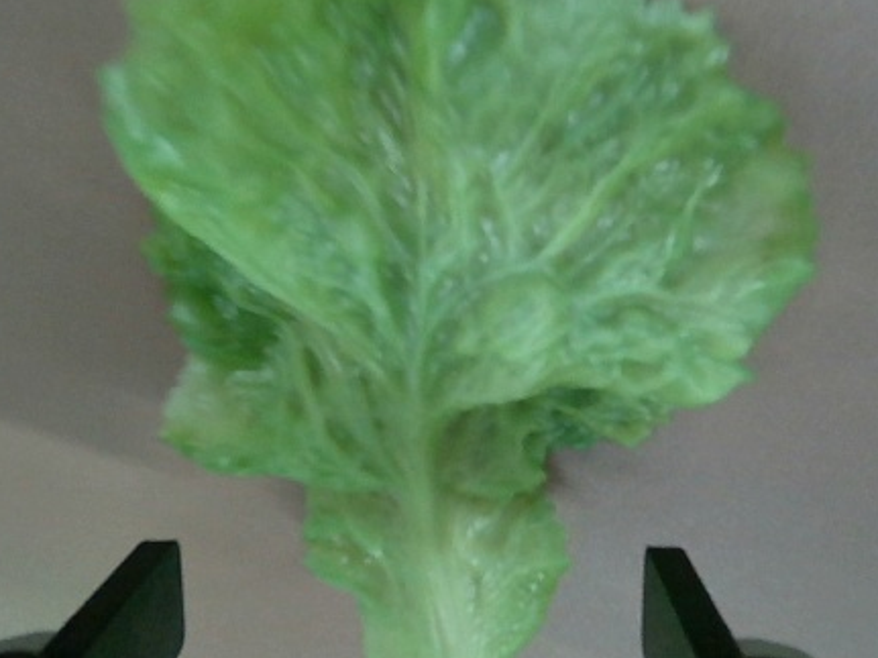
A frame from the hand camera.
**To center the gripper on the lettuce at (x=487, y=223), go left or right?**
right

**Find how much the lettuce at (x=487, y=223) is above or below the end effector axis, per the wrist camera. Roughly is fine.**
up by 0.07 m

